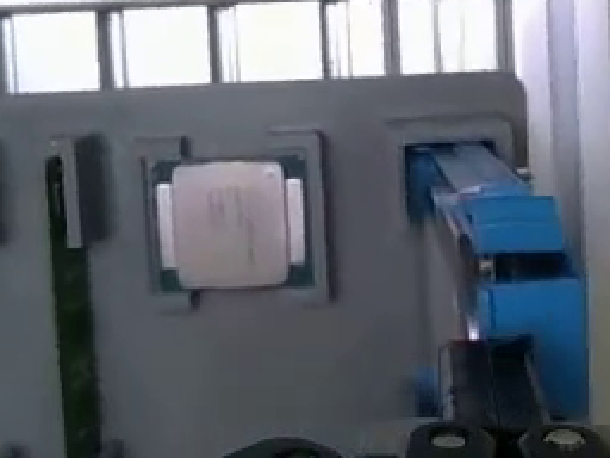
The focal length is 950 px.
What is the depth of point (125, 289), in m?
0.326
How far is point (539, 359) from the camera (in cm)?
17.4
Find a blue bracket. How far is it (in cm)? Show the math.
Position in the image: (523, 273)
Edge pixels: (472, 298), (565, 244)
Span in the image = √((565 - 472)² + (298 - 244)²) = 108 px
True span ≈ 2.2 cm
Distance = focal length · true span / span in the image = 950 · 2.2 / 108 = 19.4 cm
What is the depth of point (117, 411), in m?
0.329
